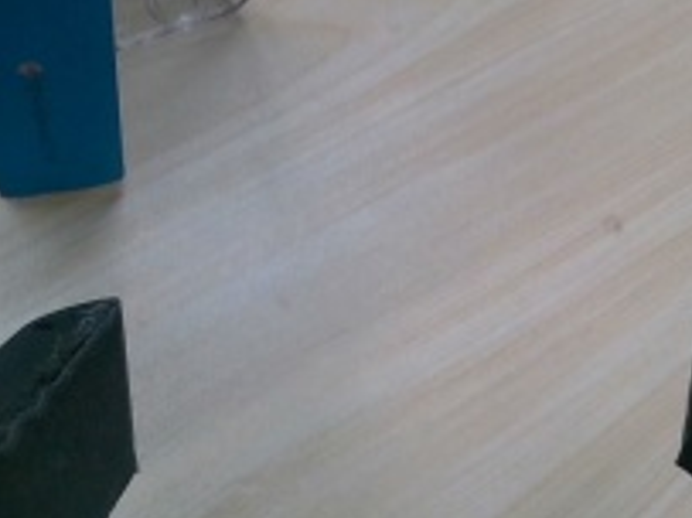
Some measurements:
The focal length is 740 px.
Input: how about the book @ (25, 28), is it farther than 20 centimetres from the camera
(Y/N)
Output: N.
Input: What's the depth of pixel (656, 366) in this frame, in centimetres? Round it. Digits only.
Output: 20
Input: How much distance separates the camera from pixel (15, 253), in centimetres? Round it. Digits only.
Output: 17
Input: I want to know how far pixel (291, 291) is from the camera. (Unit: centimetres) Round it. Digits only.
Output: 18
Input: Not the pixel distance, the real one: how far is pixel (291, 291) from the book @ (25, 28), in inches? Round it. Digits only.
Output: 3
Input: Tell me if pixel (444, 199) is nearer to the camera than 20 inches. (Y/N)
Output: Y.
